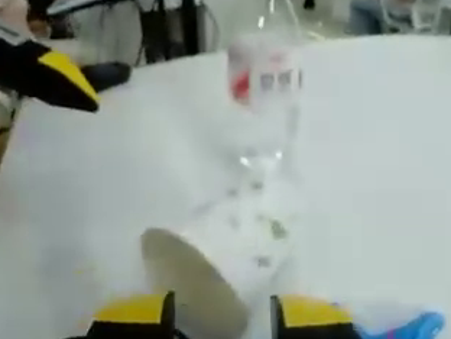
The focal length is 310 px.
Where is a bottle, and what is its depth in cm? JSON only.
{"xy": [263, 54], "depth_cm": 20.6}
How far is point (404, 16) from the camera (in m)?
1.993
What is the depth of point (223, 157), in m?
0.286
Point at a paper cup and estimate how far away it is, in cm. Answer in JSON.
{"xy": [218, 260], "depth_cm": 12.2}
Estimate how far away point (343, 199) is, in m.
0.233
